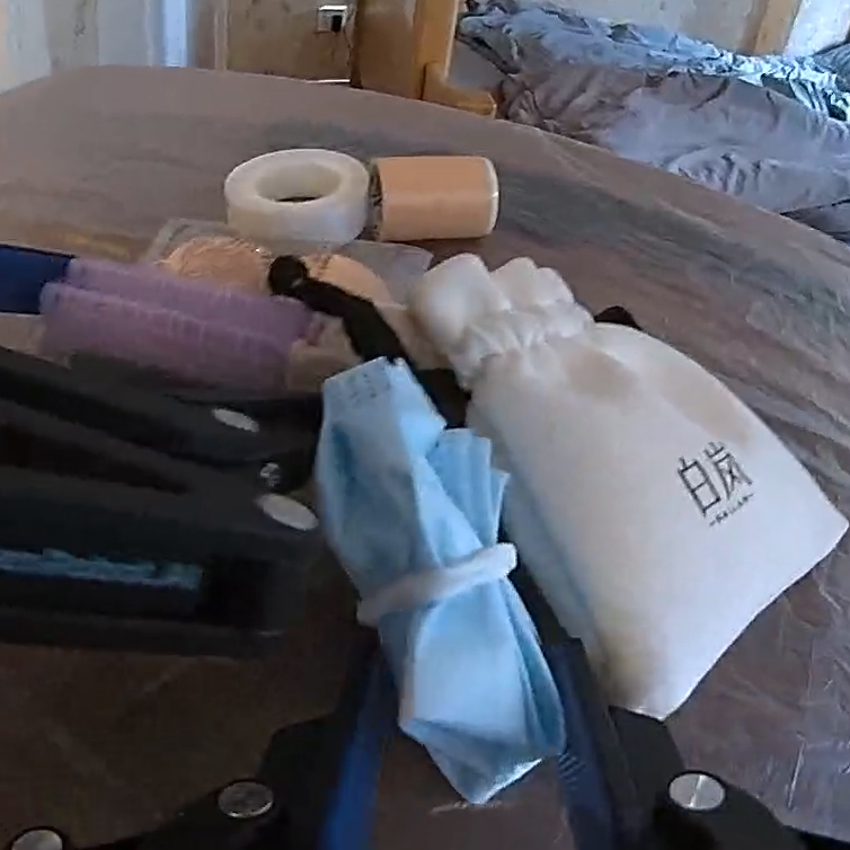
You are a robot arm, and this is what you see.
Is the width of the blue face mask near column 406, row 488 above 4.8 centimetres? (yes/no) no
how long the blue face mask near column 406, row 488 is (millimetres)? 73 millimetres
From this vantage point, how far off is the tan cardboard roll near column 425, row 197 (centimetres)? 20.5 centimetres
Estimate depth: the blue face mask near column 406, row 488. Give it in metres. 0.106 metres
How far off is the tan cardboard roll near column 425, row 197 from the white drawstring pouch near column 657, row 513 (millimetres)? 137 millimetres
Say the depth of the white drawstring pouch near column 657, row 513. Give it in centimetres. 12.3 centimetres
